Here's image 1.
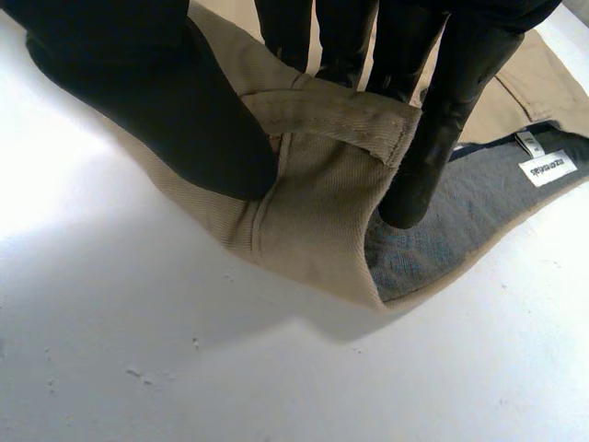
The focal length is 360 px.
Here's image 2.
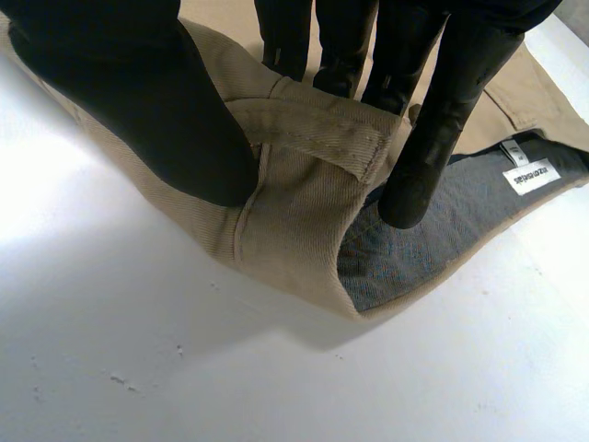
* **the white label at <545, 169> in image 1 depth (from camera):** 22 cm
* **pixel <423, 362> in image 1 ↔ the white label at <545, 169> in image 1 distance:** 16 cm
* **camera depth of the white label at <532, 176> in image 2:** 22 cm
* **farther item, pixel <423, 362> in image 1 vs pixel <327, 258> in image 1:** pixel <423, 362> in image 1
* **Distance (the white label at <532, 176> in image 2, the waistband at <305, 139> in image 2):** 20 cm
